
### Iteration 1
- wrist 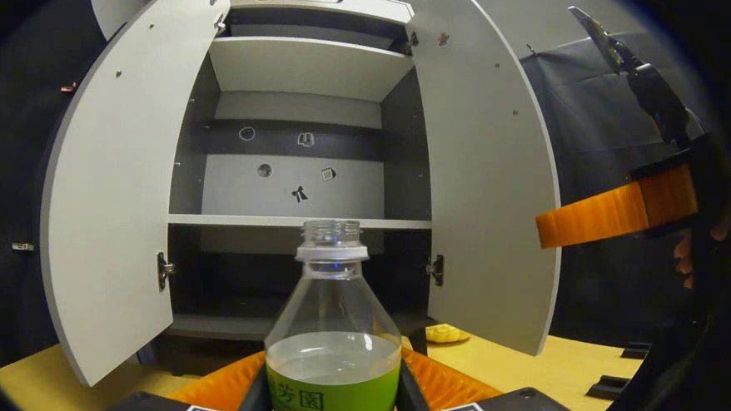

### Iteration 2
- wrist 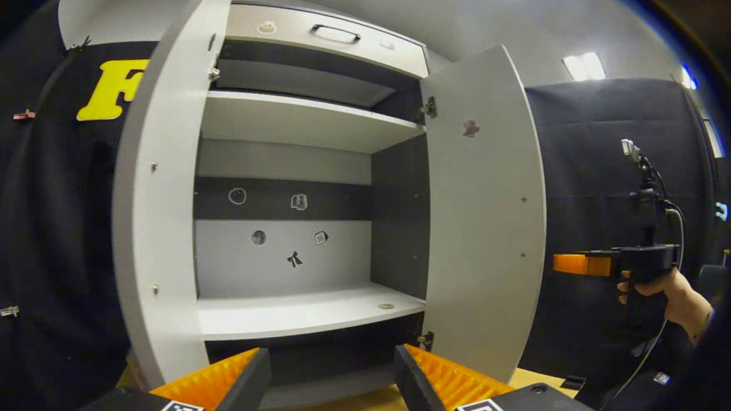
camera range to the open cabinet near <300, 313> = 48 cm
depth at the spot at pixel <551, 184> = 80 cm
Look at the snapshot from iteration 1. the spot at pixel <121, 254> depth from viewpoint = 20 cm
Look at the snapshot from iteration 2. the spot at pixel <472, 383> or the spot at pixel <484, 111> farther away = the spot at pixel <484, 111>
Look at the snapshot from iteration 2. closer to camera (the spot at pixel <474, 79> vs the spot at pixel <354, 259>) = the spot at pixel <474, 79>
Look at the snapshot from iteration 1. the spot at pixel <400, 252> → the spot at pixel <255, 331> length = 37 cm
